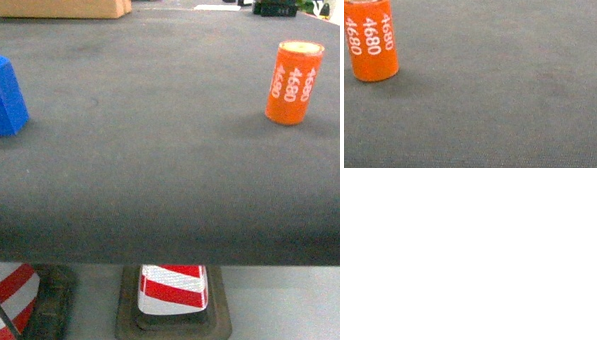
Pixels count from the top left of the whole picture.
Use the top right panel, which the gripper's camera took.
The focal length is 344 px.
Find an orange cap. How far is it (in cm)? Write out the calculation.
Pixel: (368, 34)
Endpoints: (346, 37), (393, 30)
Span in the image = sqrt((393 - 346)^2 + (37 - 30)^2) = 48 px
True span: about 4.4 cm
Distance from the camera = focal length * true span / span in the image = 344 * 4.4 / 48 = 31.5 cm
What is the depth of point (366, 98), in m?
0.32
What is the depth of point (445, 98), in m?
0.32
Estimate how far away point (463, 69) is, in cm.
37.7
